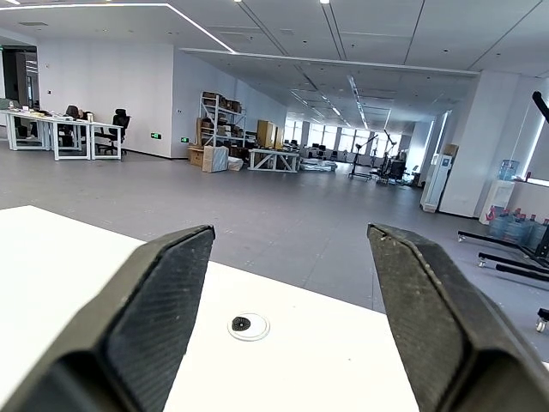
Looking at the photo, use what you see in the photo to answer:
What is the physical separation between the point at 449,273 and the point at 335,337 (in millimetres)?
342

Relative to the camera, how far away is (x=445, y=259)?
0.220 ft

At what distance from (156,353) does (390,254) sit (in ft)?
0.232

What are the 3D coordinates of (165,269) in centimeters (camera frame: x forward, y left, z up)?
(6.9, 3.2, -1.4)

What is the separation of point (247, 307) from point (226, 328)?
0.176 ft

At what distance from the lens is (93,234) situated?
1.780 ft

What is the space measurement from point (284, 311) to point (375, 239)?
337 mm

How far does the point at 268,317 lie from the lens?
38.3cm

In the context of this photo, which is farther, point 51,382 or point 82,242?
point 82,242

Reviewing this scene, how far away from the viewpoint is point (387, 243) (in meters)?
0.083

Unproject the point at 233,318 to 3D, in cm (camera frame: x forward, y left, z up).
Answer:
(37.1, 7.5, -14.5)

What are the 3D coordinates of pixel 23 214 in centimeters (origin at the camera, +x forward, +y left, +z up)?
(58.6, 59.6, 0.7)

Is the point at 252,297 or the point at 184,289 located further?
the point at 252,297

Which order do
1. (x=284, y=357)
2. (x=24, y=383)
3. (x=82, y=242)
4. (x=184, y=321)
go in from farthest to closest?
(x=82, y=242)
(x=284, y=357)
(x=184, y=321)
(x=24, y=383)

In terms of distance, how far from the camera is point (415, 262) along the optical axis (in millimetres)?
68

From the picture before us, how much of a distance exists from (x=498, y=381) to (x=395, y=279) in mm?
33

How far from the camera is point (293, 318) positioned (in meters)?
0.390

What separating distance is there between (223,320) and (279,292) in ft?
0.371

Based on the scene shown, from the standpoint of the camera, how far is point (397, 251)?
76 mm

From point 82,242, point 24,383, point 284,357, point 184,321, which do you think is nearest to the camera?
point 24,383

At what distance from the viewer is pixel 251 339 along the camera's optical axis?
338 millimetres

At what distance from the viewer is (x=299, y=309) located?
1.350ft

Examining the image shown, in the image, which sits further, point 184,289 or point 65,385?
point 184,289
